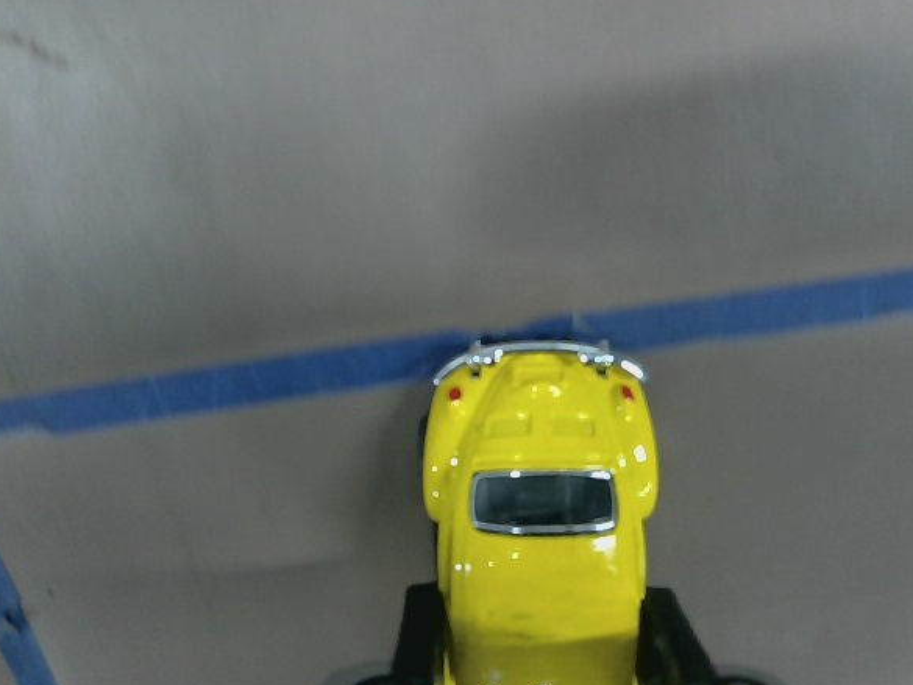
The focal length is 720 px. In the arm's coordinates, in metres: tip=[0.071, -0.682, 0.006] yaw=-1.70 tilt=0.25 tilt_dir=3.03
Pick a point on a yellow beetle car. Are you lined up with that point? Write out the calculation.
Yellow beetle car: at (542, 454)
Where the gripper would land: (537, 629)
Offset right in the picture ≈ 0.000 m
Offset up in the picture ≈ 0.047 m
Picture right, in the arm's axes = (cos(yaw), sin(yaw)) = (cos(-1.70), sin(-1.70)) = (-0.129, -0.992)
Picture up, in the arm's axes = (-sin(yaw), cos(yaw)) = (0.992, -0.129)
Move = offset right · picture right + offset up · picture up = 0.000 · (-0.129, -0.992) + 0.047 · (0.992, -0.129) = (0.047, -0.006) m
Target = tip + move = (0.071, -0.682) + (0.047, -0.006) = (0.118, -0.688) m
Distance to move = √(0.047² + (-0.006)²) = 0.047 m
Lined up (within 0.02 m)? 0.047 ≥ 0.02, so no
